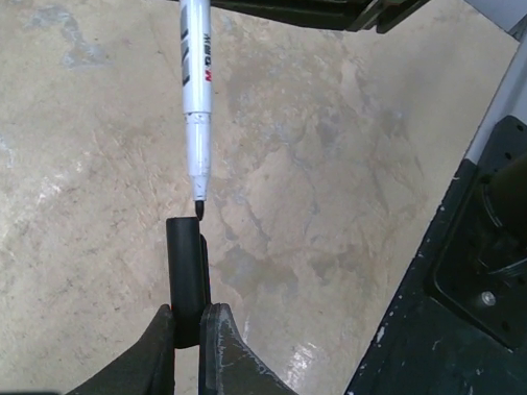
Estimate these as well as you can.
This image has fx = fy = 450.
Q1. The small black cap seen at (187,280) is how far from the camera (m)?
A1. 0.137

Q2. the small black cap seen at (187,280), width
(Unit: m)
A2. 0.012

Q3. How long is the small black cap seen at (187,280) physically (m)?
A3. 0.039

